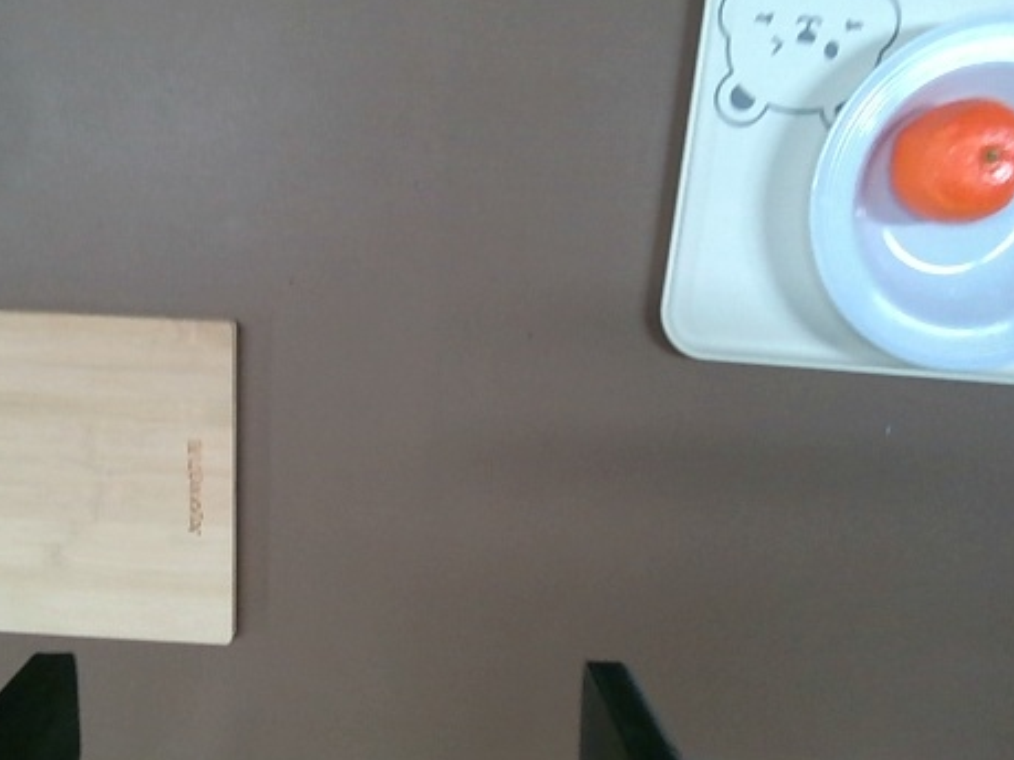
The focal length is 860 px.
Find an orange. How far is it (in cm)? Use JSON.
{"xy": [964, 155], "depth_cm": 50.7}
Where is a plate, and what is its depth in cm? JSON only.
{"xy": [984, 292], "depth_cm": 57.5}
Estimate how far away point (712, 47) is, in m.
0.547
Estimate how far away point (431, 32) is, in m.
0.551
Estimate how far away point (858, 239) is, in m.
0.571
